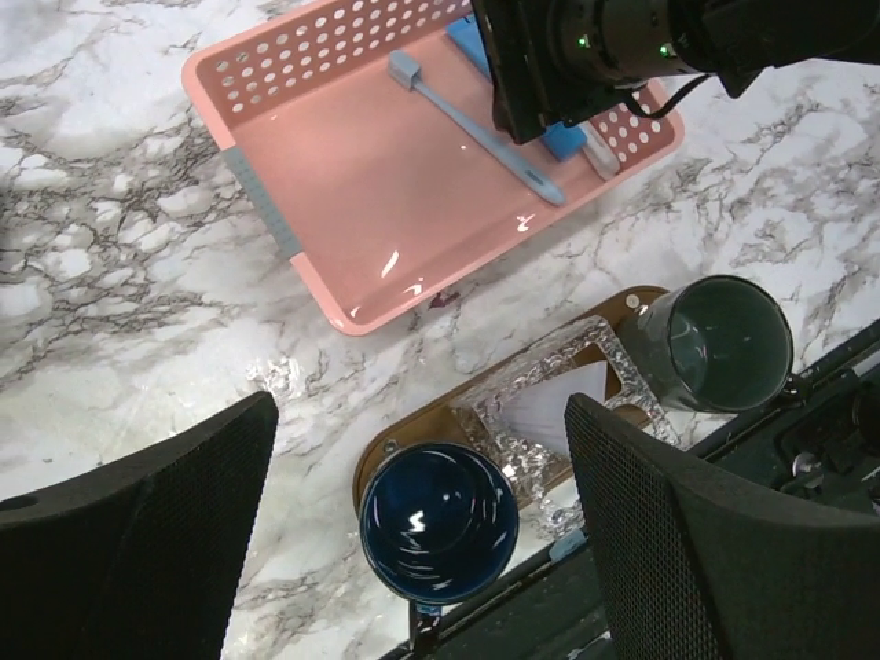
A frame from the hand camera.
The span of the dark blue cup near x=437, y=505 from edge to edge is 87 millimeters.
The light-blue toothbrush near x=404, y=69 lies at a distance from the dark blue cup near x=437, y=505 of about 335 millimeters.
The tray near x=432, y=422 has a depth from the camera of 390 millimeters.
